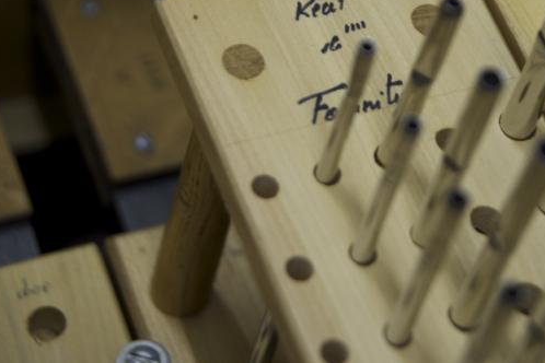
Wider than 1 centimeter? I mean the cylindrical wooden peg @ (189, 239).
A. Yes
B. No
A. Yes
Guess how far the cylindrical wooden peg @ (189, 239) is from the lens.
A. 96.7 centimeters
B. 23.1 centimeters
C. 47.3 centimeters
A. 96.7 centimeters
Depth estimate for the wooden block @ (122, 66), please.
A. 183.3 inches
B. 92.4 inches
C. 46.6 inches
C. 46.6 inches
